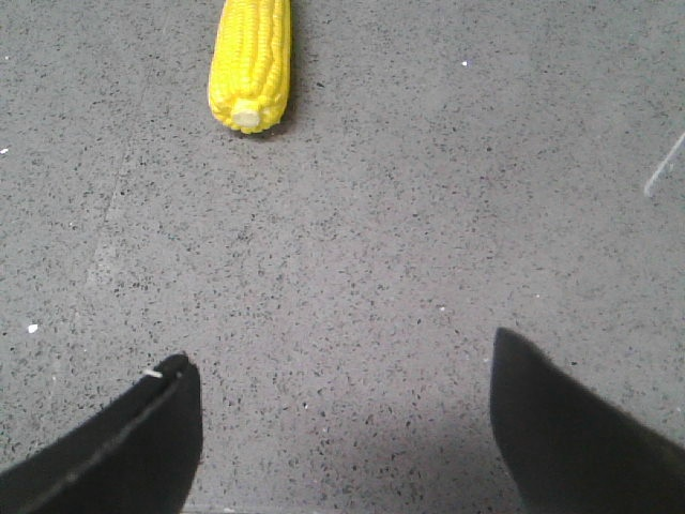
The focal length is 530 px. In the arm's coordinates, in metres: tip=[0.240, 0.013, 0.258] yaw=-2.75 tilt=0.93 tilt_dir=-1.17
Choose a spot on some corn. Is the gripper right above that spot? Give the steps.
Corn: pixel (248, 88)
Spot straight below the gripper: (361, 492)
Gap right in the picture ≈ -0.058 m
Gap up in the picture ≈ 0.213 m
Picture right, in the arm's axes = (cos(yaw), sin(yaw)) = (cos(-2.75), sin(-2.75)) = (-0.924, -0.382)
Picture up, in the arm's axes = (-sin(yaw), cos(yaw)) = (0.382, -0.924)
Move = gap right * picture right + gap up * picture up = -0.058 * (-0.924, -0.382) + 0.213 * (0.382, -0.924) = (0.135, -0.175) m
New position = tip + move = (0.240, 0.013) + (0.135, -0.175) = (0.375, -0.162) m
Length of the move = sqrt(0.135^2 + (-0.175)^2) = 0.221 m
Lined up (within 0.02 m)? 0.221 >= 0.02, so no
